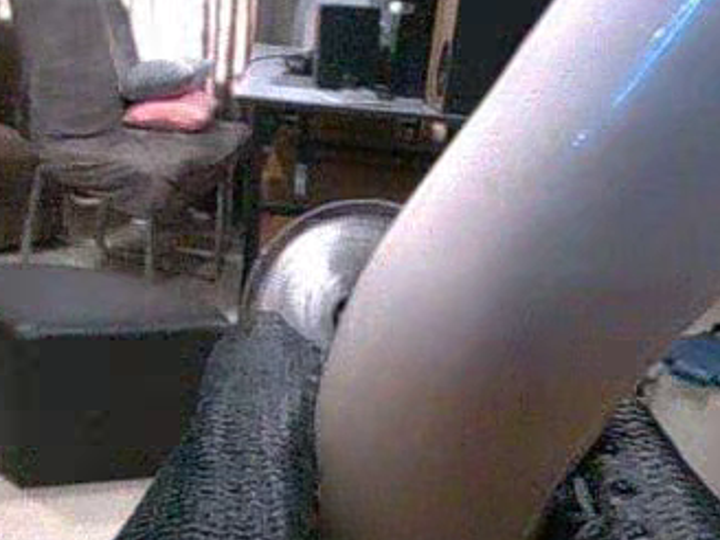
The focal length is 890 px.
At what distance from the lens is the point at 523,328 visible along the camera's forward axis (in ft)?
0.203

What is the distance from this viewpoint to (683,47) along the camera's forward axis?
2.40 inches

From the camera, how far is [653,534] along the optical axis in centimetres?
6.3

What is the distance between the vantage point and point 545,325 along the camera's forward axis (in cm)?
6.2

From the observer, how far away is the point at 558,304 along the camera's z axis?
6.1cm

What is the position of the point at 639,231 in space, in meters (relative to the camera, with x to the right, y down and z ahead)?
(0.019, -0.003, 0.061)

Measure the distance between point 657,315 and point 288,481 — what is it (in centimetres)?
2.9

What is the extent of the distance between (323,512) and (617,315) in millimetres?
27

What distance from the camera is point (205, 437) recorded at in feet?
0.233

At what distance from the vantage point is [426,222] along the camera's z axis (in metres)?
0.068

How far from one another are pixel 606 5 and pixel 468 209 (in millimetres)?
17

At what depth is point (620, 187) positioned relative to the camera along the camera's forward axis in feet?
0.200

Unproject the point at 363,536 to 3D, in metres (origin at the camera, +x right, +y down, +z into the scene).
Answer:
(0.000, 0.021, 0.068)

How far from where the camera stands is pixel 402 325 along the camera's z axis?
6.6 centimetres

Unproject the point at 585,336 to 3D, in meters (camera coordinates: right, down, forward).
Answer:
(0.015, 0.005, 0.062)
